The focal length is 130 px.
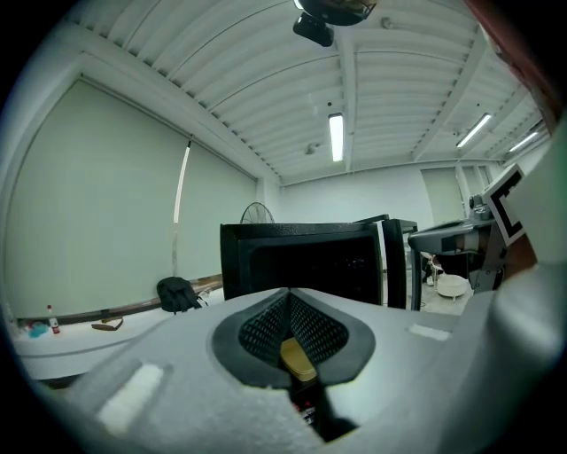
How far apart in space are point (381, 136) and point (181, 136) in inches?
138.30

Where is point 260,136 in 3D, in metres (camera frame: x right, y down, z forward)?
(-0.443, -1.557, 2.071)

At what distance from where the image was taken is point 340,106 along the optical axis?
1.512 m

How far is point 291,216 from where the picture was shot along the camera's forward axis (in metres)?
3.545

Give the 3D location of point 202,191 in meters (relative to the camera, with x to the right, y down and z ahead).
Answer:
(-1.160, -0.474, 1.669)

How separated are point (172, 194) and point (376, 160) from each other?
428.5cm

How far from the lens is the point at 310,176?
3.402 meters

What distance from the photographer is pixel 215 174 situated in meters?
1.907

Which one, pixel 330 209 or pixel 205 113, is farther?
pixel 330 209

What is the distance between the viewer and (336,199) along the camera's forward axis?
10.778 feet

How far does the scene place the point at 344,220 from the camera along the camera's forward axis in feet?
10.413

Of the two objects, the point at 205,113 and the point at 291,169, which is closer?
the point at 205,113

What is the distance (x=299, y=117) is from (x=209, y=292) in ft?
9.050

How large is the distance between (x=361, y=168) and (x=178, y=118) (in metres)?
3.833

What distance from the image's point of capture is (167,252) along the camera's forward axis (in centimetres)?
117.3

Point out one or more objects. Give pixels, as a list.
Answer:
- yellow lid (297, 359)

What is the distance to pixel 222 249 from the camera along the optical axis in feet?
0.484

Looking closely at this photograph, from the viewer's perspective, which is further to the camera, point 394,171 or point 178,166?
point 394,171
